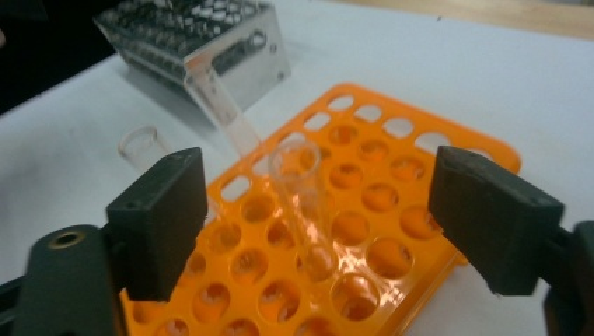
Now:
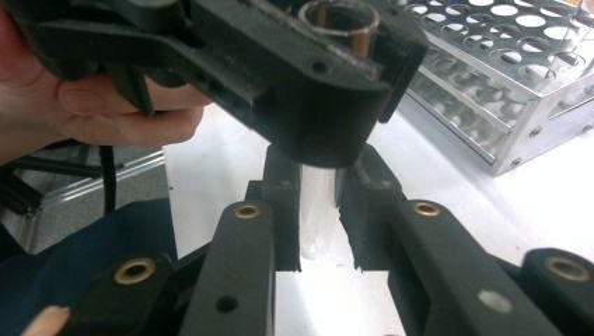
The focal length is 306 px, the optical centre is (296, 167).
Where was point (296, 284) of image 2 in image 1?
hidden
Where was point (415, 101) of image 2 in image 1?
[175, 95]
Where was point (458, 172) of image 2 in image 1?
[196, 136]
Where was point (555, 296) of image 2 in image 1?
on the gripper
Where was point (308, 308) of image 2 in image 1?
hidden
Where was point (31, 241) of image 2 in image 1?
out of view
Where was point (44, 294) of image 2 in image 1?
out of view
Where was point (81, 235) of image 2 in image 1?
out of view
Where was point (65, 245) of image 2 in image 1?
out of view
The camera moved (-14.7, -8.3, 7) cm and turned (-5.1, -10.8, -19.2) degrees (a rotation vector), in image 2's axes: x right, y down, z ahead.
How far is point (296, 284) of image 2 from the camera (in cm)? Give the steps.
Same point in image 1: hidden, so can't triangulate
Depth ≈ 19.8 cm
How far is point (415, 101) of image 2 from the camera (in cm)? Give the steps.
Same point in image 1: (175, 95)
Lens distortion: small
With the camera's turn undone = (175, 95) rotated by (5.1, 10.8, 19.2) degrees = (268, 44)
Parallax in x = 268 - 415 = -147 px
Pixels from centre = 268 - 296 = -28 px
Depth = (focal length * move right - pixels from centre * move ahead) / parallax = (306 * (-14.7) - (-28) * 7) / (-147) = (-4498.2 - (-196)) / (-147) = -4302.2 / (-147) = 29.3 cm
